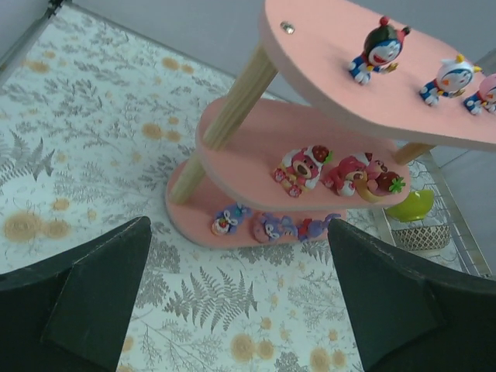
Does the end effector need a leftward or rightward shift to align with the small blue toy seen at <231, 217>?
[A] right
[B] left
[B]

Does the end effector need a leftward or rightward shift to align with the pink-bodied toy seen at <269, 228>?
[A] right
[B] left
[A]

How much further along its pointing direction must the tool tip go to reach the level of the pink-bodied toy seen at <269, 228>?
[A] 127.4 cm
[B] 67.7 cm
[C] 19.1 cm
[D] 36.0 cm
[C]

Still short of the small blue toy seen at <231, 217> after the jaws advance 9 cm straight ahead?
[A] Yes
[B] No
[A]

